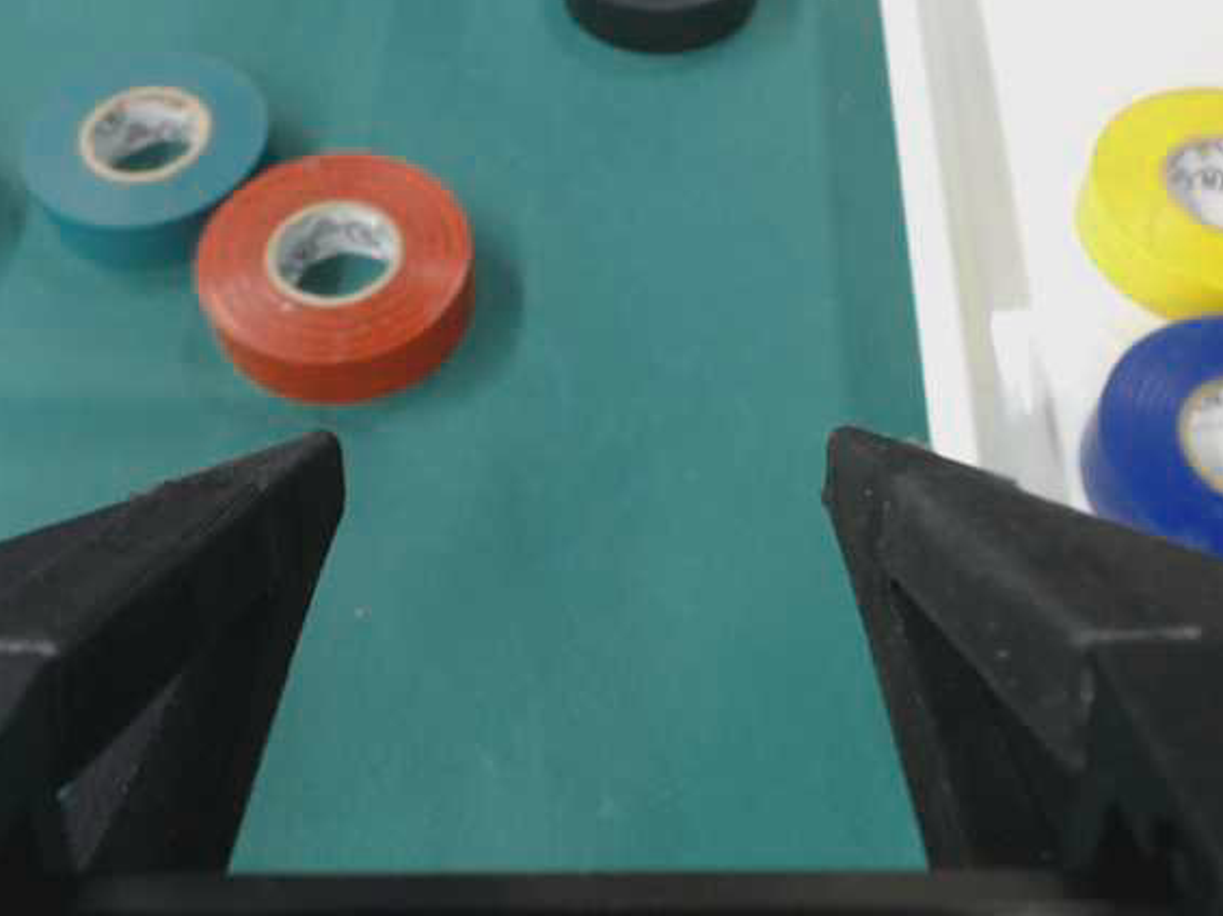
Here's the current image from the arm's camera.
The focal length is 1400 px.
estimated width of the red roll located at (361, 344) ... 7.2 centimetres
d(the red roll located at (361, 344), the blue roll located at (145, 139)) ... 11.7 centimetres
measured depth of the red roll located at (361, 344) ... 35.5 centimetres
